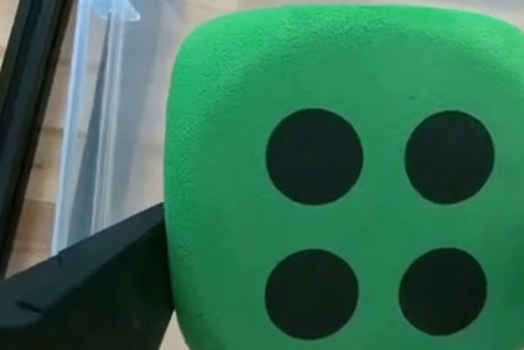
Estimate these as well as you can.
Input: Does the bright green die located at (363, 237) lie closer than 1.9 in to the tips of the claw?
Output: yes
